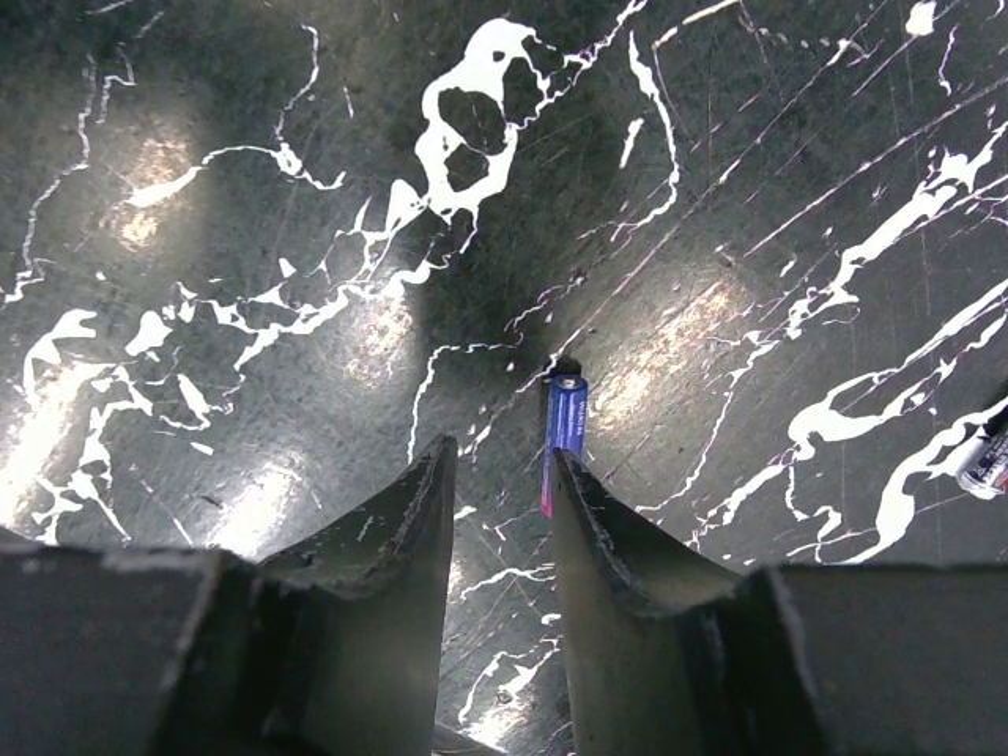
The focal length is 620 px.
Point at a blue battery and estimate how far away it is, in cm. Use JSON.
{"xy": [569, 389], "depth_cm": 16.1}
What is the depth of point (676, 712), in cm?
6.1
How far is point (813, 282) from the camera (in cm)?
15.7
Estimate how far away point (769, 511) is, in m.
0.192
